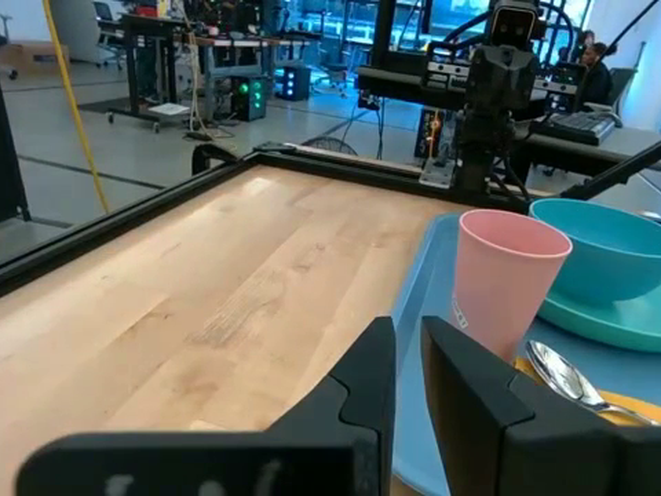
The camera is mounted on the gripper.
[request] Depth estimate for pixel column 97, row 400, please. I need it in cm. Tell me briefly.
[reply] About 29.9 cm.
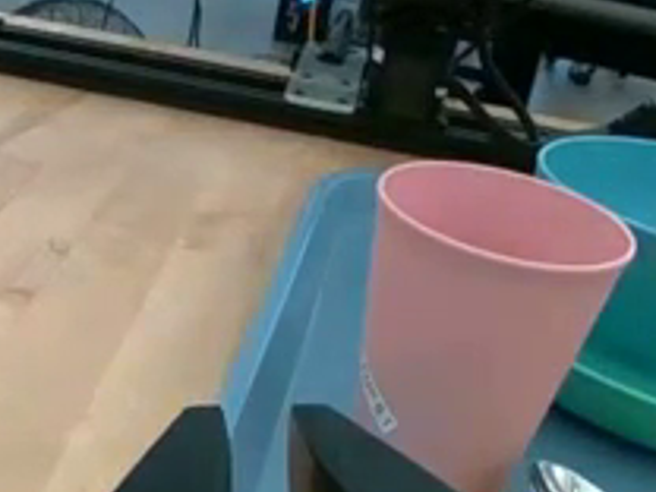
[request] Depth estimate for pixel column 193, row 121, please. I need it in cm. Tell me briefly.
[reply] About 74.8 cm.
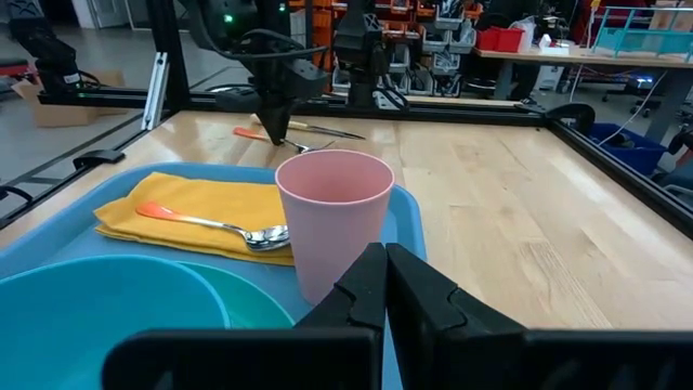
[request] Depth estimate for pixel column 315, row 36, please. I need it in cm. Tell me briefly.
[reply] About 234.7 cm.
